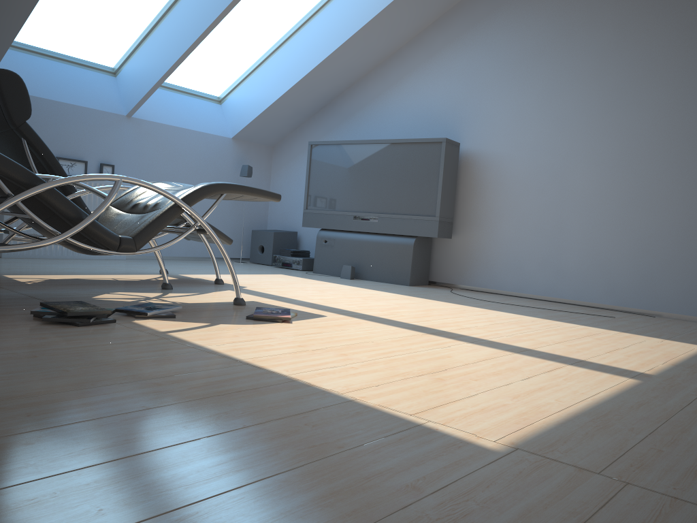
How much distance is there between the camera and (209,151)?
7.14 metres

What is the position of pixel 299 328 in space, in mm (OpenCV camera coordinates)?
(-239, 324, 2919)

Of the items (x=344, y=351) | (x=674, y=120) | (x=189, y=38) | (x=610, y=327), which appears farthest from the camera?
(x=189, y=38)

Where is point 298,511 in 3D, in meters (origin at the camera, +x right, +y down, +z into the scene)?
(-0.09, 0.43, 1.04)

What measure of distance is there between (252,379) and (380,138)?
5199 millimetres

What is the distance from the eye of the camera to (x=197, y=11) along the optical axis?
551 centimetres

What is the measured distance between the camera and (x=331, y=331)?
2.92 meters

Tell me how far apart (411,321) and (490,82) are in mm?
3336

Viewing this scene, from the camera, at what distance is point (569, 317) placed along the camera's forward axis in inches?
171

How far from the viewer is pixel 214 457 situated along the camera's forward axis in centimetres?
125

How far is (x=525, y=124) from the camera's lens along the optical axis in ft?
18.5

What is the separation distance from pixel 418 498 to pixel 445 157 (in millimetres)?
4901

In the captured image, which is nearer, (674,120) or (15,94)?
(15,94)

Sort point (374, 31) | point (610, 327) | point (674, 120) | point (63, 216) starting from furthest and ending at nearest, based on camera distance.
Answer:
1. point (374, 31)
2. point (674, 120)
3. point (610, 327)
4. point (63, 216)

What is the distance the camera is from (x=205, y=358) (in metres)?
2.13

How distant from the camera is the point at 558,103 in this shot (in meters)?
5.44

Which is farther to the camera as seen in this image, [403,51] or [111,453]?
[403,51]

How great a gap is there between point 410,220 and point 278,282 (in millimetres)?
1529

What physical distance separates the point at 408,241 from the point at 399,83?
6.11 feet

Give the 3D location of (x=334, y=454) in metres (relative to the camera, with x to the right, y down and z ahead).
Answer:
(-0.03, 0.42, 1.32)

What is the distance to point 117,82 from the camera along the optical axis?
6.42 metres

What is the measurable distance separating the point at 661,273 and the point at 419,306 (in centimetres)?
213
